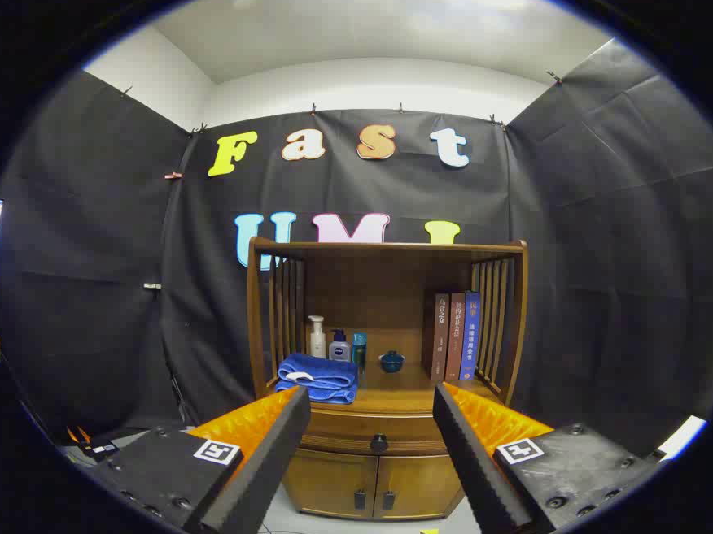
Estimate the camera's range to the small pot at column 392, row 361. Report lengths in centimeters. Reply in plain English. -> Relative to the camera, the small pot at column 392, row 361 sits at a depth of 69.0 centimeters.
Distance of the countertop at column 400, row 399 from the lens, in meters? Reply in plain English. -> The camera is separated from the countertop at column 400, row 399 by 0.522 meters.
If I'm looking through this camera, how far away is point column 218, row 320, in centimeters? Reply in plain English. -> The estimated depth of point column 218, row 320 from the camera is 117.3 centimeters.
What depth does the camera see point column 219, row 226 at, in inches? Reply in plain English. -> From the viewpoint of this photo, point column 219, row 226 is 48.3 inches away.
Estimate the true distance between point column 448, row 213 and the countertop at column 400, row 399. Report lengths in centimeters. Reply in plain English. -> Going straight from point column 448, row 213 to the countertop at column 400, row 399 covers 96.1 centimeters.
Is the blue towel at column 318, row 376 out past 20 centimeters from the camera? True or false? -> true
